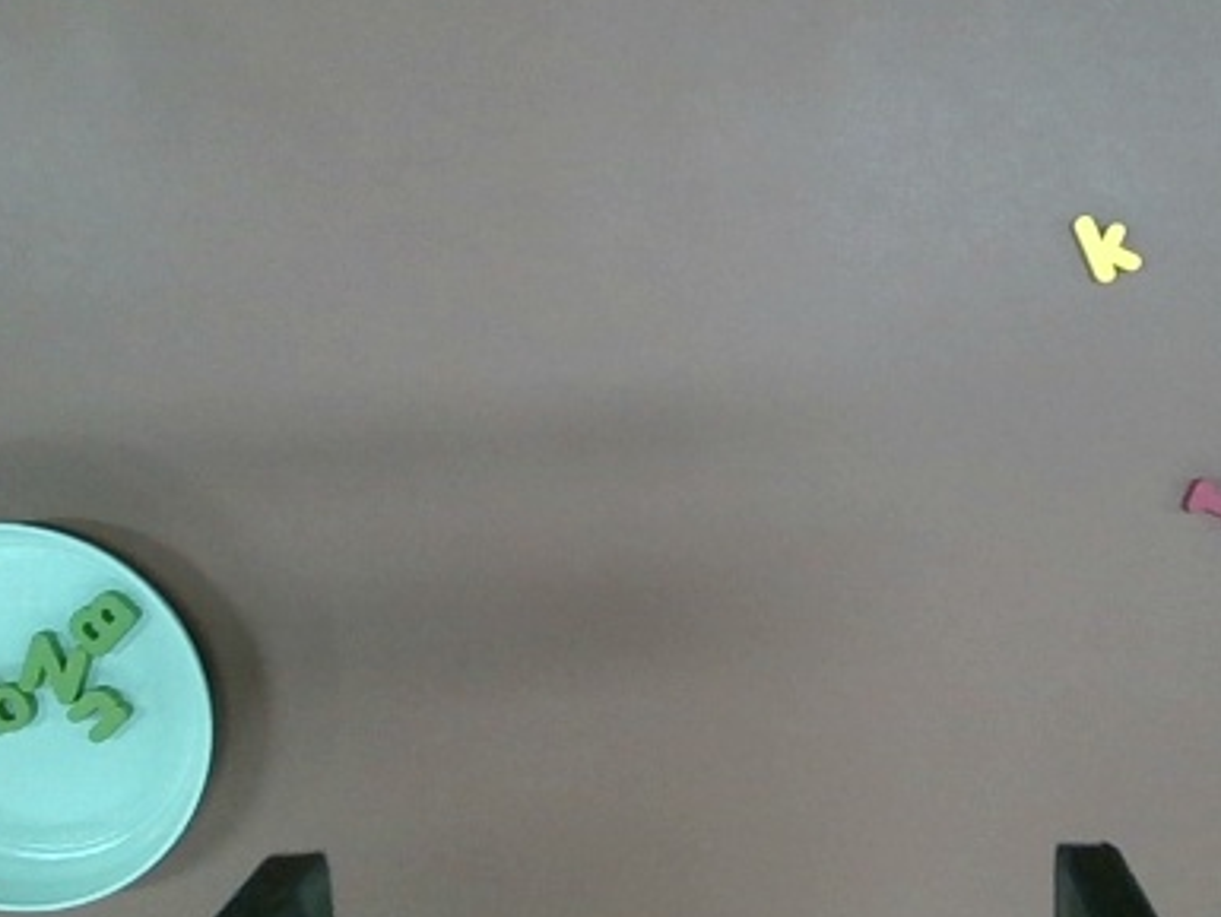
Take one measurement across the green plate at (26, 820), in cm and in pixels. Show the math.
Real span ≈ 19.5 cm
Opposite edges: (11, 525), (11, 909)
Apparent span = 909 - 525 = 384 px
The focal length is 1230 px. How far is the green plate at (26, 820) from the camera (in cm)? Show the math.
Depth = focal length * real span / apparent span = 1230 * 19.5 / 384 = 62.5 cm
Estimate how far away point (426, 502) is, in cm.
60.8
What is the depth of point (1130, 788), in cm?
62.0
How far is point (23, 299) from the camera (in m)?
0.60
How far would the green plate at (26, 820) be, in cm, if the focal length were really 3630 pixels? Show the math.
Depth = focal length * real span / apparent span = 3630 * 19.5 / 384 = 184.3 cm
